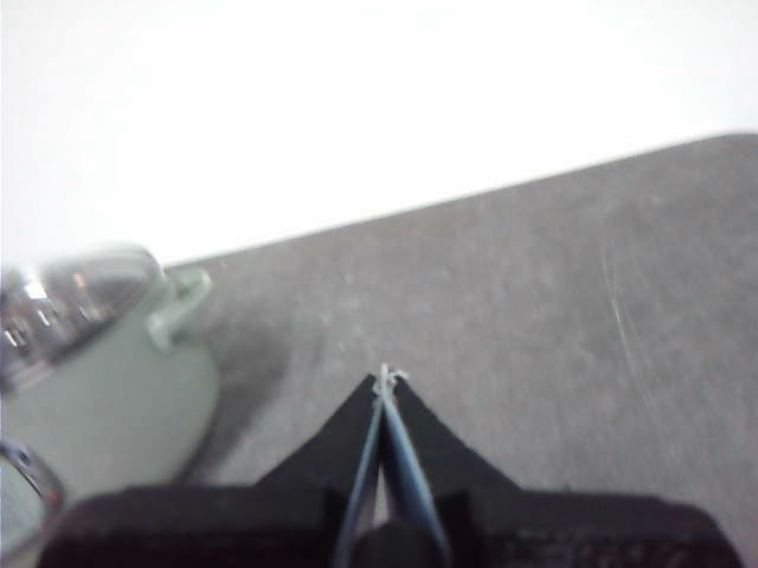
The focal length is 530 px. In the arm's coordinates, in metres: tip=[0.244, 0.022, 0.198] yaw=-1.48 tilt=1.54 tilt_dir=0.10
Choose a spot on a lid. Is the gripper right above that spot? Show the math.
Lid: pixel (59, 302)
Going straight down, the gripper lands: below the picture
Error right in the picture: about -0.295 m
Error up in the picture: about 0.297 m
Picture right, in the arm's axes = (cos(yaw), sin(yaw)) = (cos(-1.48), sin(-1.48)) = (0.091, -0.996)
Picture up, in the arm's axes = (-sin(yaw), cos(yaw)) = (0.996, 0.091)
Move = error right * picture right + error up * picture up = -0.295 * (0.091, -0.996) + 0.297 * (0.996, 0.091) = (0.269, 0.321) m
New position = tip + move = (0.244, 0.022) + (0.269, 0.321) = (0.513, 0.343) m
Distance to move = sqrt(0.269^2 + 0.321^2) = 0.419 m
Lined up (within 0.02 m)? 0.419 >= 0.02, so no
